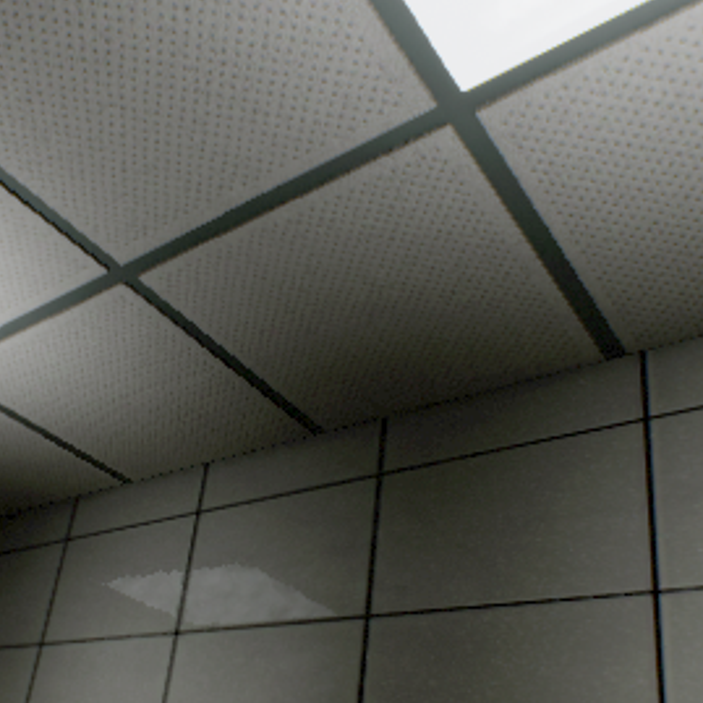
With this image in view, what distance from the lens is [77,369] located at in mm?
2768

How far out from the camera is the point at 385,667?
2.35 m

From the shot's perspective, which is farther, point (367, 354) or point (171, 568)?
point (171, 568)

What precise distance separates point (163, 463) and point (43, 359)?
760mm

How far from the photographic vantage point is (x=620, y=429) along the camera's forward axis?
7.88ft

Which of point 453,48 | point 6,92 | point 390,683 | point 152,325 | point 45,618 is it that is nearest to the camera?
point 453,48

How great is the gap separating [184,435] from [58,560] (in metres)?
1.00

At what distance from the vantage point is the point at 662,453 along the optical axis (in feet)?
7.54

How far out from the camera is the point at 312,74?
1.82 metres

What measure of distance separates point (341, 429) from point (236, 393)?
409 millimetres

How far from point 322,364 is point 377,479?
0.43 meters

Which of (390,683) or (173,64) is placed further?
(390,683)

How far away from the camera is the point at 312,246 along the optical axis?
222cm

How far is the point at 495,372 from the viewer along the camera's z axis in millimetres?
2614

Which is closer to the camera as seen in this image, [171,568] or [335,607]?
[335,607]

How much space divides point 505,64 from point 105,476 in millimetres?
2378

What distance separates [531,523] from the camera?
7.80ft

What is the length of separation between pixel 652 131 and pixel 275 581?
5.57ft

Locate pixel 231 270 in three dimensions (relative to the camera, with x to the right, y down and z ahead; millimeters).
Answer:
(-336, -201, 2309)

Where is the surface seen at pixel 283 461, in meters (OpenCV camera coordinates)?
(-0.26, 0.42, 3.05)

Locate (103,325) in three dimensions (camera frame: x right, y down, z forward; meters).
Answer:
(-0.77, -0.07, 2.55)

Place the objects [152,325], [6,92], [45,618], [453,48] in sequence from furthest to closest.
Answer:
[45,618] > [152,325] > [6,92] > [453,48]

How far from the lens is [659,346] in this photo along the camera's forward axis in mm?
2483
